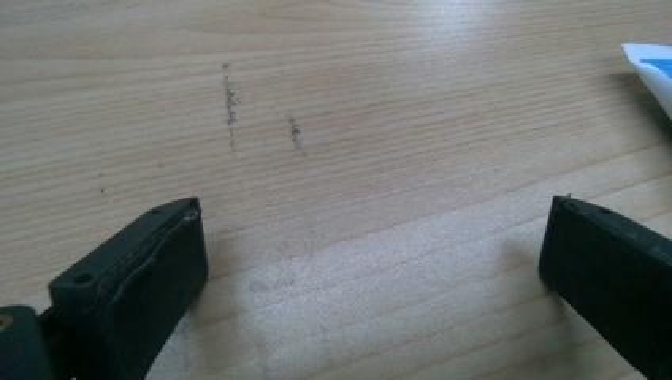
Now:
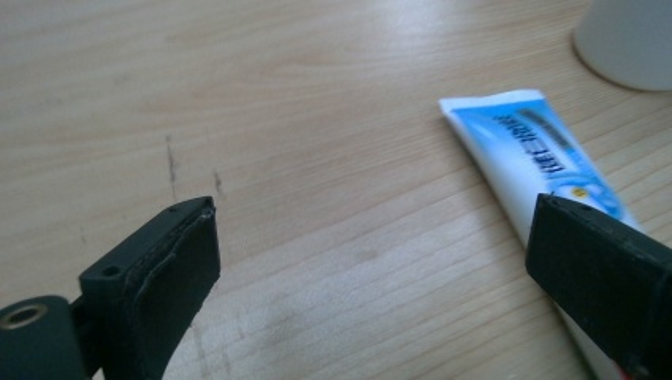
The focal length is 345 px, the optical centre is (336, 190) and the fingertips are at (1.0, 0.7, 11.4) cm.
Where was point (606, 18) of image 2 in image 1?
out of view
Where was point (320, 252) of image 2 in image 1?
[448, 245]
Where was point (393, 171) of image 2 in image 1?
[548, 141]
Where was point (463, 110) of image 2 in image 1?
[656, 61]
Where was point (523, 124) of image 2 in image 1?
out of view
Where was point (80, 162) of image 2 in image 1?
[105, 86]
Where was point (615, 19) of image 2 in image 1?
out of view
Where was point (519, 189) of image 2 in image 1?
out of view
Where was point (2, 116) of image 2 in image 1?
[8, 19]
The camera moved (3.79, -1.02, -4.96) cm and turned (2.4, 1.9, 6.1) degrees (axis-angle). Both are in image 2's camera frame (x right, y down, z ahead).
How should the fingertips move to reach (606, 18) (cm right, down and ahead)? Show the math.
Same point in image 1: out of view, so can't triangulate
Estimated depth ≈ 17.9 cm
Right of the camera = (x - centre x) · depth / focal length = (606 - 336) · 17.9 / 345 = 14.0 cm
Down from the camera = (y - centre y) · depth / focal length = (18 - 190) · 17.9 / 345 = -8.9 cm
Offset = (right, down, depth) - fingertips = (14.0, -8.9, 17.9) - (1.0, 0.7, 11.4) = (13.0, -9.6, 6.5) cm
Would the fingertips close on that exact spot? no
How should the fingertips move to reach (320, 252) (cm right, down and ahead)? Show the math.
Same point in image 1: (448, 245)
Lens distortion: small
With the camera's turn undone = (448, 245) rotated by (-2.4, -1.9, -6.1) degrees = (442, 248)
Shift in x = 442 - 320 = 122 px
Pixels from centre = 442 - 336 = 106 px
Depth = (focal length · move right - pixels from centre · move ahead) / shift = (345 · 3.79 - 106 · (-4.96)) / 122 = (1307.55 - (-525.76)) / 122 = 1833.31 / 122 = 15.0 cm
Right of the camera = (x - centre x) · depth / focal length = (320 - 336) · 15.0 / 345 = -0.7 cm
Down from the camera = (y - centre y) · depth / focal length = (252 - 190) · 15.0 / 345 = 2.7 cm
Offset = (right, down, depth) - fingertips = (-0.7, 2.7, 15.0) - (1.0, 0.7, 11.4) = (-1.7, 2.0, 3.6) cm
Would the fingertips close on that exact spot? no
